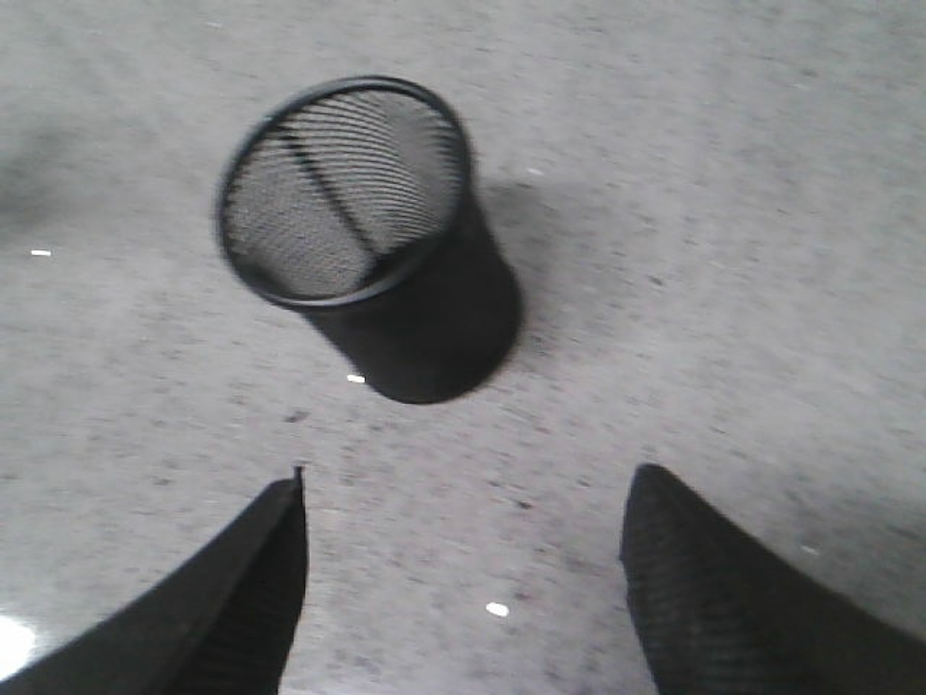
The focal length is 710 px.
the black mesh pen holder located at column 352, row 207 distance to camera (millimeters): 294
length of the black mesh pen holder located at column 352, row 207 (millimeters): 123
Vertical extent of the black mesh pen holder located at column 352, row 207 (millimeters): 95
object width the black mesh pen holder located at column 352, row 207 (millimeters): 76
